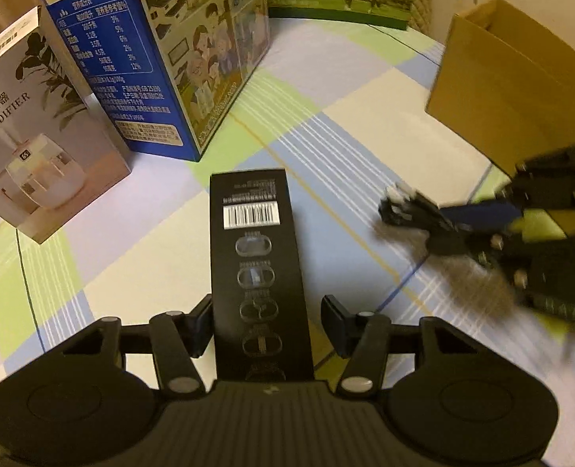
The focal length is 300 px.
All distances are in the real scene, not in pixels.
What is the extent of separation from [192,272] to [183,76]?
0.153 metres

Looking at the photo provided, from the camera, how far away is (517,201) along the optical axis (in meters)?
0.134

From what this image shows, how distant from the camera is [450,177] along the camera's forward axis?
0.827 ft

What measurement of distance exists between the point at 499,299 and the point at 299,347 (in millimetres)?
195

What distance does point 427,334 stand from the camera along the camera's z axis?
0.082 meters

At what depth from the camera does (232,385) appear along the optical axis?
0.200 ft

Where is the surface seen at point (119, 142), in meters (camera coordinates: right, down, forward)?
(-0.180, -0.098, 0.272)

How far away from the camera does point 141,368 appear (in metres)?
0.186

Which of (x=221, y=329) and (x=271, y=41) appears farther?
(x=271, y=41)

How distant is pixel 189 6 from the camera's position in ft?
0.536

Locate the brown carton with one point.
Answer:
(509, 93)

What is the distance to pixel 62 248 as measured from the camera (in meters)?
0.228

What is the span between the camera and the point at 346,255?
223 millimetres

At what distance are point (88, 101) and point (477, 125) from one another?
1.198 ft

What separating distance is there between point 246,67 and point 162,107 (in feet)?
0.467

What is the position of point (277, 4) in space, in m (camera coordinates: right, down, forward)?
(-0.011, -0.365, 0.370)

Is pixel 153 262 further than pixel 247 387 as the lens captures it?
Yes

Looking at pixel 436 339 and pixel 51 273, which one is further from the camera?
pixel 51 273

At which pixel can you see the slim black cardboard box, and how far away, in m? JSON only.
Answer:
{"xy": [257, 255], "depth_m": 0.135}
